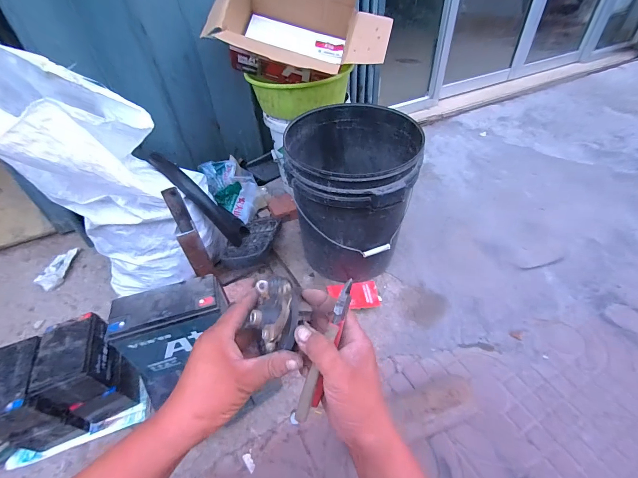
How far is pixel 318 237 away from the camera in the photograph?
0.83 meters

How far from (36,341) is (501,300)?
1.18 m

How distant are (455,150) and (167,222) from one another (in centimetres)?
132.7

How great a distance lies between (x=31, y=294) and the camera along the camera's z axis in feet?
3.07

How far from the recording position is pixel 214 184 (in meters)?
1.10

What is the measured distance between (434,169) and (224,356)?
1.31m

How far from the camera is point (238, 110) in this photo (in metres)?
1.13

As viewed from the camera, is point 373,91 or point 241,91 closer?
point 241,91

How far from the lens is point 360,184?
644 mm

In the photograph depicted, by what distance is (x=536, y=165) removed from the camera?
4.580ft

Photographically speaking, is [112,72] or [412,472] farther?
[112,72]

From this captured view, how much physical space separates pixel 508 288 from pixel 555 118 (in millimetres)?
1339

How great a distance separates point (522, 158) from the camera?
1425 mm

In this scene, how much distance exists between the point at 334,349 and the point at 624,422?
2.792 ft

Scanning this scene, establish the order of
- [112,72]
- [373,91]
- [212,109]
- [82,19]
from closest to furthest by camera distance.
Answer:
[82,19] → [112,72] → [212,109] → [373,91]

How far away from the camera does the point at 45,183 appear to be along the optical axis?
2.087 feet

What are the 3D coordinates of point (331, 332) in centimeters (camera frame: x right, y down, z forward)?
(1.3, 10.1, 32.3)

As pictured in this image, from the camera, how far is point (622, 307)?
35.76 inches

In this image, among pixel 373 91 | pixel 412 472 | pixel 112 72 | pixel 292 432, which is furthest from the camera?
pixel 373 91

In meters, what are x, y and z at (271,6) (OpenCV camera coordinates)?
(-0.145, -0.704, 0.911)

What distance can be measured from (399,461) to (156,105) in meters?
1.10

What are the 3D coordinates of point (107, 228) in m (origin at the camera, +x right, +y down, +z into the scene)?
(-0.525, -0.026, 0.748)

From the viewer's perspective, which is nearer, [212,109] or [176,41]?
[176,41]
